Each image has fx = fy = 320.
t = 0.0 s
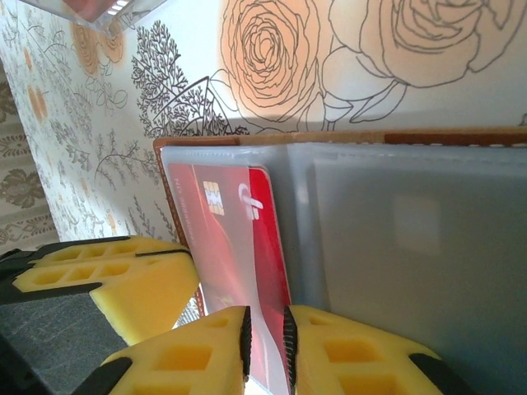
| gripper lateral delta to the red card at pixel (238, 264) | left 1 centimetre |
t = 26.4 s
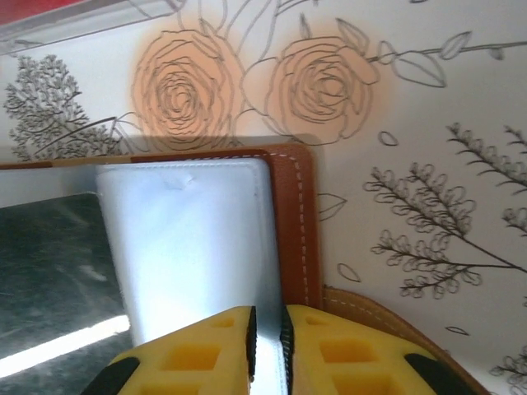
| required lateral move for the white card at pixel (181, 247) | left |
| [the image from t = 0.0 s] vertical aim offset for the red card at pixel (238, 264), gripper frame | up 1 centimetre |
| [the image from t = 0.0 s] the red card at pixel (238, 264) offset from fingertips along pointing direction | 1 centimetre |
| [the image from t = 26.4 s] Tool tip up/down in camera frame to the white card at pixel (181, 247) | up |
